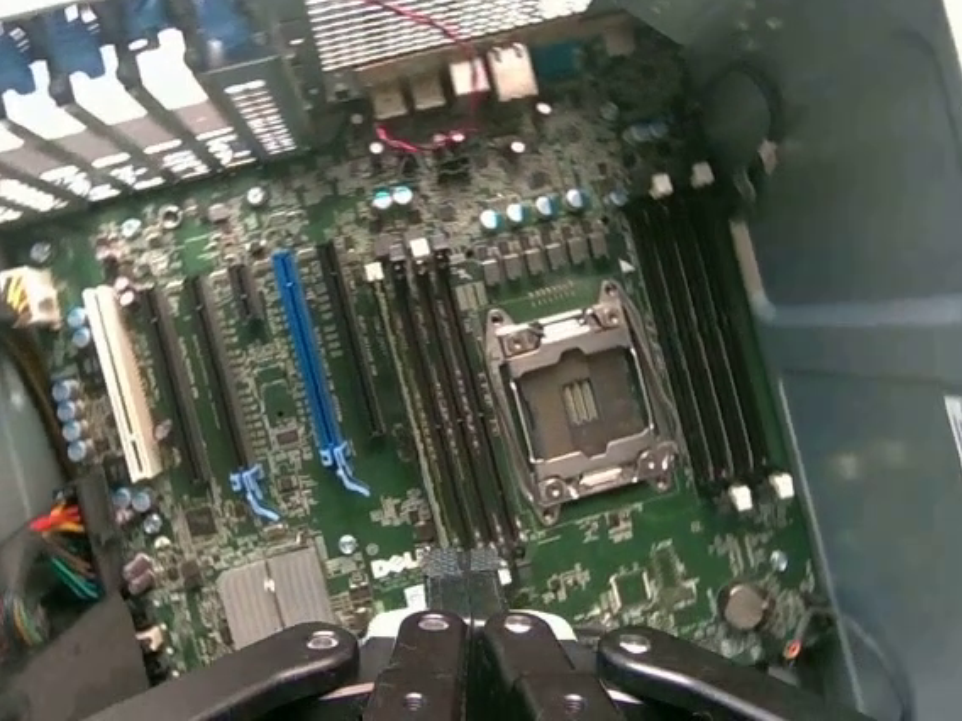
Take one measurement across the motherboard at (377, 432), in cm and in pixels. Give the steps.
Physical size ≈ 30.9 cm
Edge pixels: (115, 509), (749, 325)
Apparent size = √((749 - 115)² + (509 - 325)²) = 660 px
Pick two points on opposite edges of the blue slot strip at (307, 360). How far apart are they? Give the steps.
Physical size ≈ 11.1 cm
Edge pixels: (274, 255), (349, 490)
Apparent size = √((349 - 274)² + (490 - 255)²) = 247 px
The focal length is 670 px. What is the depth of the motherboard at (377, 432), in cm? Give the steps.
Distance from the camera = focal length × physical size / apparent size = 670 × 30.9 / 660 = 31.4 cm
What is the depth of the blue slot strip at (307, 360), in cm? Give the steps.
Distance from the camera = focal length × physical size / apparent size = 670 × 11.1 / 247 = 30.1 cm
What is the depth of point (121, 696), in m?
0.257
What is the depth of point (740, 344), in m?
0.319
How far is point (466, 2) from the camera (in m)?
0.246
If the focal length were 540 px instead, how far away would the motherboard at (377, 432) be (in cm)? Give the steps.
Distance from the camera = focal length × physical size / apparent size = 540 × 30.9 / 660 = 25.3 cm
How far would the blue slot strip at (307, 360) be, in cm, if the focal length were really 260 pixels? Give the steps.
Distance from the camera = focal length × physical size / apparent size = 260 × 11.1 / 247 = 11.7 cm
